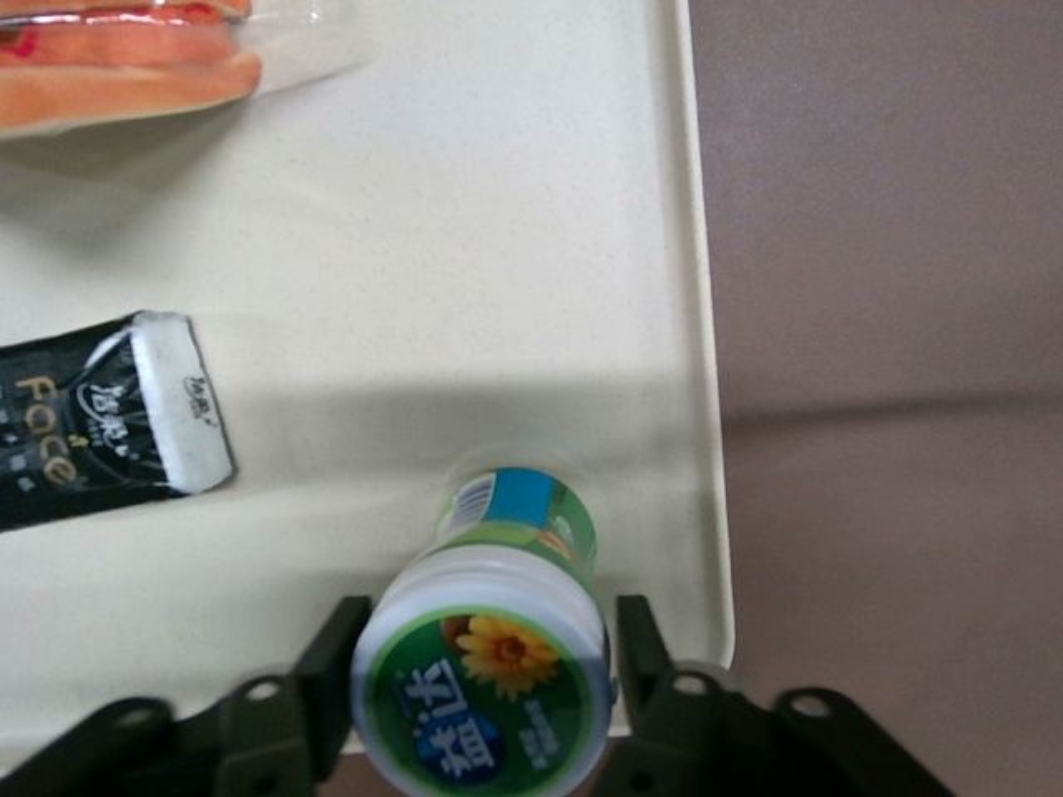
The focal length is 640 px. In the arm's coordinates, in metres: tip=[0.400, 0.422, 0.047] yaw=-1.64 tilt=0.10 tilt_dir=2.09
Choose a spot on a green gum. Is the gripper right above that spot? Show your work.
Green gum: pixel (480, 698)
Going straight down, the gripper lands at: (498, 619)
Offset right in the picture ≈ 0.001 m
Offset up in the picture ≈ 0.000 m
Picture right, in the arm's axes = (cos(yaw), sin(yaw)) = (cos(-1.64), sin(-1.64)) = (-0.069, -0.998)
Picture up, in the arm's axes = (-sin(yaw), cos(yaw)) = (0.998, -0.069)
Move = offset right × picture right + offset up × picture up = 0.001 × (-0.069, -0.998) + 0.000 × (0.998, -0.069) = (0.000, -0.001) m
New position = tip + move = (0.400, 0.422) + (0.000, -0.001) = (0.400, 0.421) m
Distance to move = √(0.000² + (-0.001)²) = 0.001 m
Lined up (within 0.02 m)? 0.001 < 0.02, so yes
